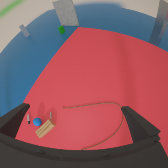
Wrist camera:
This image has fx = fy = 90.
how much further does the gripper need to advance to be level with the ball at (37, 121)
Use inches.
6.3 inches.
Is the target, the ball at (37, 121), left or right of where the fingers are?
Left.
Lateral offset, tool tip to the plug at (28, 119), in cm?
22.7 centimeters left.
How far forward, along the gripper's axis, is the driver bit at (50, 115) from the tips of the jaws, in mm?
199 millimeters.
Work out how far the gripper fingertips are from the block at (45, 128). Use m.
0.306 meters.
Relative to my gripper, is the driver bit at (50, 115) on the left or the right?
Left.
